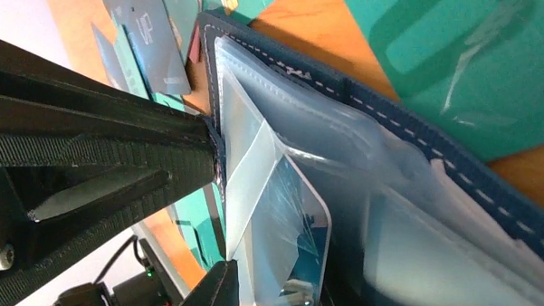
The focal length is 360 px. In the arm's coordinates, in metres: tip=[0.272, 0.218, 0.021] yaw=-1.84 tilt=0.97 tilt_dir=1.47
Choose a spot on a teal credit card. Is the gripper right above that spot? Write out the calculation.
Teal credit card: at (460, 17)
Going straight down, the gripper lands at: (274, 279)
Error right in the image ≈ 0.024 m
Error up in the image ≈ 0.070 m
Image right, in the arm's axes = (cos(yaw), sin(yaw)) = (cos(-1.84), sin(-1.84)) = (-0.266, -0.964)
Image up, in the arm's axes = (-sin(yaw), cos(yaw)) = (0.964, -0.266)
Move = error right · image right + error up · image up = 0.024 · (-0.266, -0.964) + 0.070 · (0.964, -0.266) = (0.061, -0.042) m
Goal = tip + move = (0.272, 0.218) + (0.061, -0.042) = (0.333, 0.176) m
Length of the move = √(0.061² + (-0.042)²) = 0.074 m
Lined up (within 0.02 m)? 0.074 ≥ 0.02, so no
